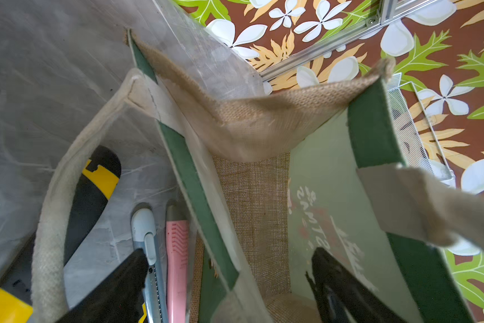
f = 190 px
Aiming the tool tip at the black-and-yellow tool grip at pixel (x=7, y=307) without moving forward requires 161mm left and 67mm down.
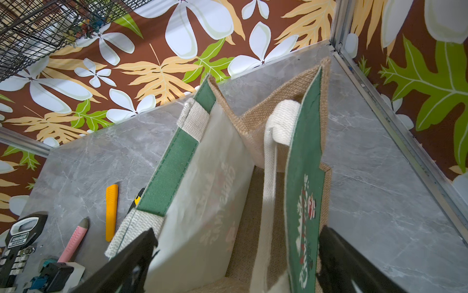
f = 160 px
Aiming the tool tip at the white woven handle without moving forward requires 40mm right and 48mm up.
